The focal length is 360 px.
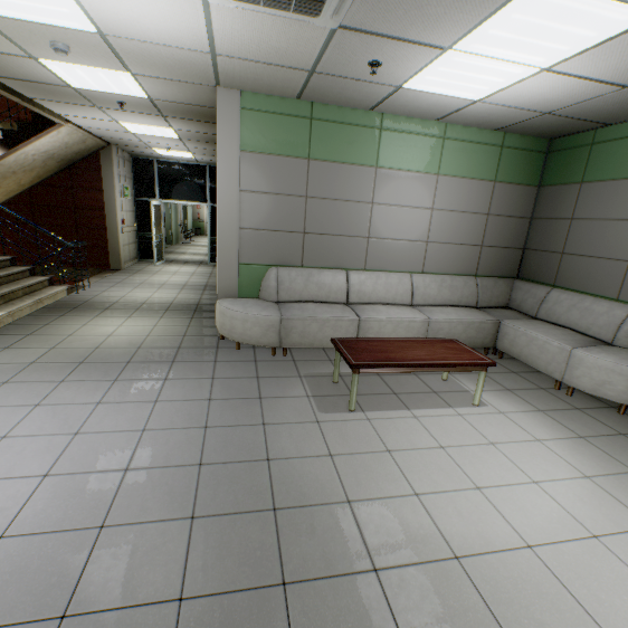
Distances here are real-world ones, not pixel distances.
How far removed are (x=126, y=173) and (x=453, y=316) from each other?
34.6 feet

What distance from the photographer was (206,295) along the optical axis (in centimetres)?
807

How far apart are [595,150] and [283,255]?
15.0 ft

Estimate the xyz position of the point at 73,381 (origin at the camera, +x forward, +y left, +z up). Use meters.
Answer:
(3.73, 2.50, -0.71)

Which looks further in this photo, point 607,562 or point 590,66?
point 590,66

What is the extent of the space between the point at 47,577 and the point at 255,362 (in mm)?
2959

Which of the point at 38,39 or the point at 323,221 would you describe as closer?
the point at 38,39

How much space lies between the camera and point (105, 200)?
996 cm

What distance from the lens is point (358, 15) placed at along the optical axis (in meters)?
2.78

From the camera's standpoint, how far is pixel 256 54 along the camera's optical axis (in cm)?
360

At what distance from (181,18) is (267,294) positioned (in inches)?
120

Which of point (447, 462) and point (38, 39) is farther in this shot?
point (38, 39)

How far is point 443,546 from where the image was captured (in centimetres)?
206

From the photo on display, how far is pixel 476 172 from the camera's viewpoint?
5.60 m

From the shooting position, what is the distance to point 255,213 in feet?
16.8

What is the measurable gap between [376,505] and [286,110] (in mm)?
4770

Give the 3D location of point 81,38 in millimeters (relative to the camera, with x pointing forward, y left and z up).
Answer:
(3606, 2241, 2644)

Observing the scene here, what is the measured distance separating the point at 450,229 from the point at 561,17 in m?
3.30

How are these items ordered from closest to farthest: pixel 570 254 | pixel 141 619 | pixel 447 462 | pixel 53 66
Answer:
1. pixel 141 619
2. pixel 447 462
3. pixel 53 66
4. pixel 570 254

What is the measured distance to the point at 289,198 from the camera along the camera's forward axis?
5.16 meters

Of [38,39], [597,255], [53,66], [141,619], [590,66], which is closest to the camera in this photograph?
[141,619]

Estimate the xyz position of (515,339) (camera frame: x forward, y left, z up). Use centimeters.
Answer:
(502, -287, -37)

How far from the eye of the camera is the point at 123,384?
3739 mm
